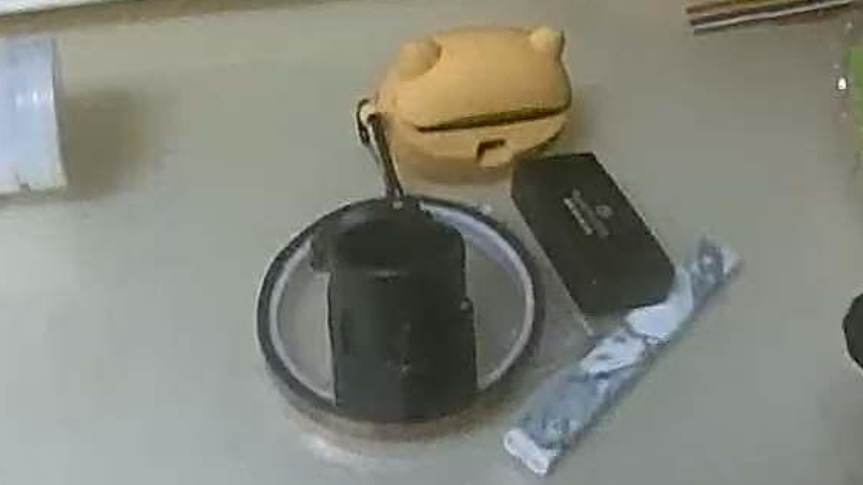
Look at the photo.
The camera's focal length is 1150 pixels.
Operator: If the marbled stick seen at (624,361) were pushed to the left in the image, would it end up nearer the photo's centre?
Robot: Yes.
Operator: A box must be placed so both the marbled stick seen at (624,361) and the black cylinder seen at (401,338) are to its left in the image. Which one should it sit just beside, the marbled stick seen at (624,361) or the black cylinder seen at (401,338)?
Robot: The marbled stick.
